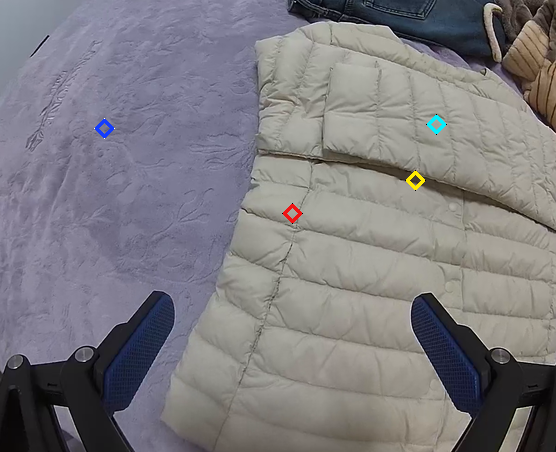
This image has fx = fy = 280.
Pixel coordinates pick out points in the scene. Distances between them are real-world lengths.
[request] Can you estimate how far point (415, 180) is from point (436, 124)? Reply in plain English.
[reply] roughly 6.7 cm
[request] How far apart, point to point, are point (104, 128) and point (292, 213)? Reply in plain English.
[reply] I'd say 28.9 cm.
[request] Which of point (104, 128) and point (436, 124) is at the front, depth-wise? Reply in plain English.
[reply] Point (436, 124) sits closer.
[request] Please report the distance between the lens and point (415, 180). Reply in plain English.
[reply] I'd say 26.3 cm.
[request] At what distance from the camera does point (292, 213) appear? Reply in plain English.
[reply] I'd estimate 25.1 cm.
